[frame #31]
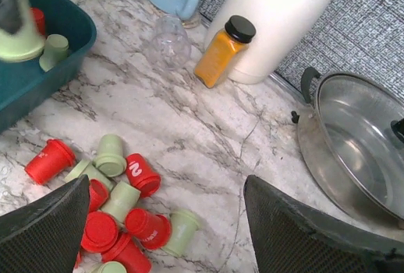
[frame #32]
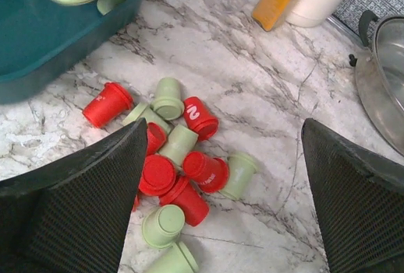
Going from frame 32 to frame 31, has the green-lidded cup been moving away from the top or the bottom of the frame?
the top
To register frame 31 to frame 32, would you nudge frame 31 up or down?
up
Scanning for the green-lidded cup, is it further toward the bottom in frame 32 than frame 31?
no
